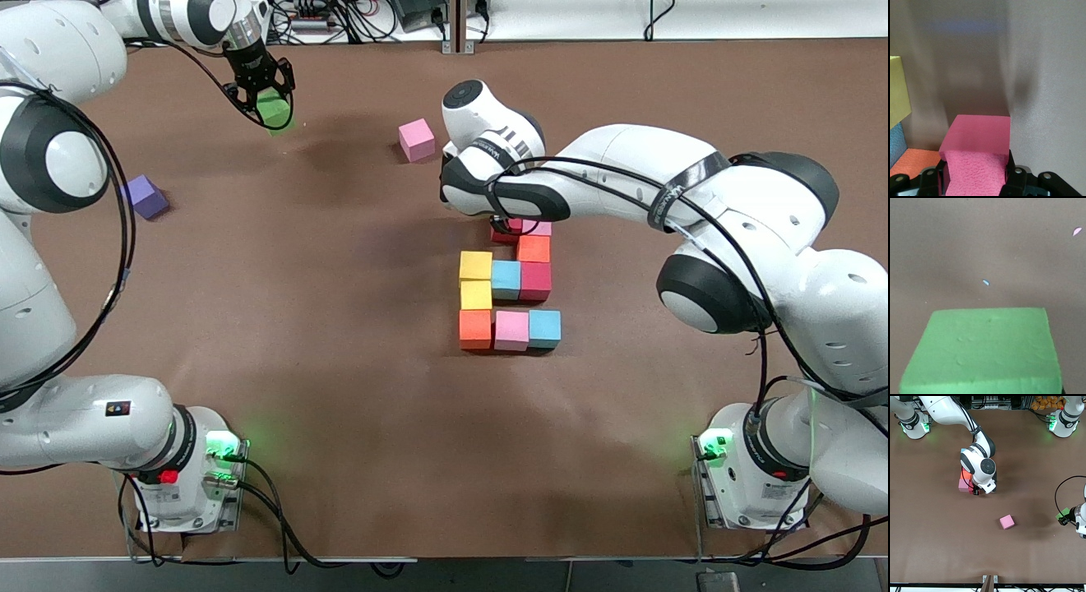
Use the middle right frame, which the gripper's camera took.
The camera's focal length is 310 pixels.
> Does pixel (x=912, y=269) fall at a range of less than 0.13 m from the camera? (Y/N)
N
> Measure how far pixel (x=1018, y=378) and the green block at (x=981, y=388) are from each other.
approximately 1.4 cm
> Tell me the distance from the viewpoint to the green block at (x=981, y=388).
approximately 11.4 cm
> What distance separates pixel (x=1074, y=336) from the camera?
approximately 29.1 cm
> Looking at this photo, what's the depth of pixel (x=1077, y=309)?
approximately 28.1 cm
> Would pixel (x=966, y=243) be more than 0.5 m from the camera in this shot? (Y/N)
N
